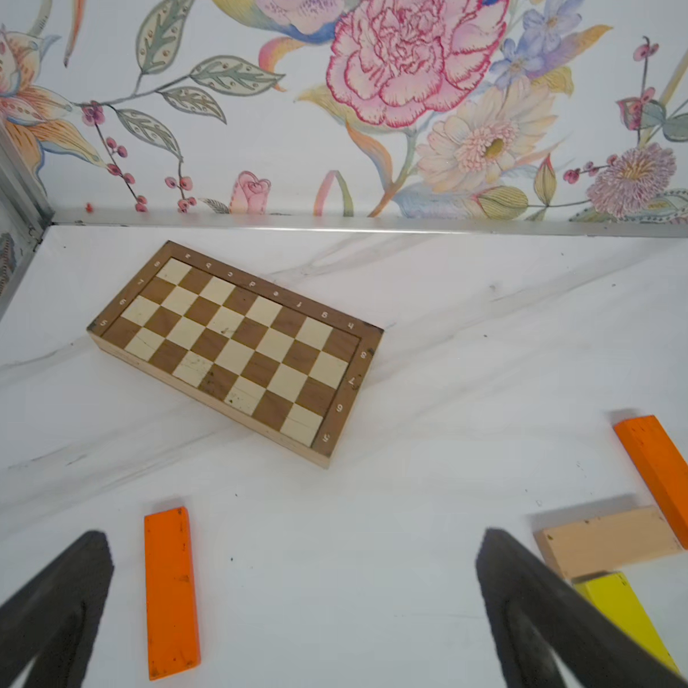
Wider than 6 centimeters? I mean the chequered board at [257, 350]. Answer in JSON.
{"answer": true}

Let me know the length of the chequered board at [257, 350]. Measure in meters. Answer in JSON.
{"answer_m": 0.233}

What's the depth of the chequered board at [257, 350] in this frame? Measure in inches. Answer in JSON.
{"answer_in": 13.1}

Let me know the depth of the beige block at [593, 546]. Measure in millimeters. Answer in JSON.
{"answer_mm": 265}

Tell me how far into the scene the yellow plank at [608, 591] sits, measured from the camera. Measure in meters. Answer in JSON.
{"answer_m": 0.251}

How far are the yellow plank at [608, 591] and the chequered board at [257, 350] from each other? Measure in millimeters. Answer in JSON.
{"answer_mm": 289}

